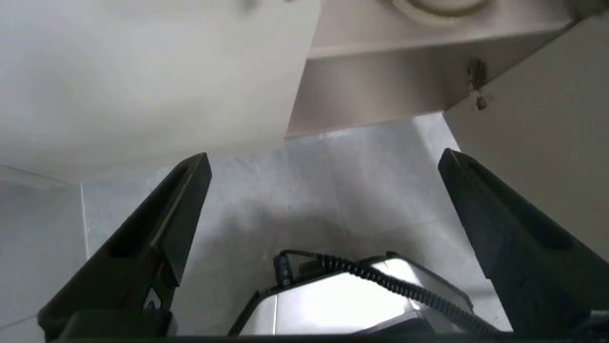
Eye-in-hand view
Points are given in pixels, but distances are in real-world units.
- What is the distance between the point at [345, 75] and the point at [502, 77], measured point to point? Reply in plain English.
- That's roughly 0.292 meters.
- How long would a straight line from the point at [252, 243] to the point at [54, 115] be? Reply in plain English.
- Straight line: 0.457 meters.
- What's the camera depth reading for the point at [357, 327]? Reply in plain English.
- Roughly 0.480 meters.
- distance from camera to the point at [252, 243]? Reply in plain English.
- About 0.698 meters from the camera.
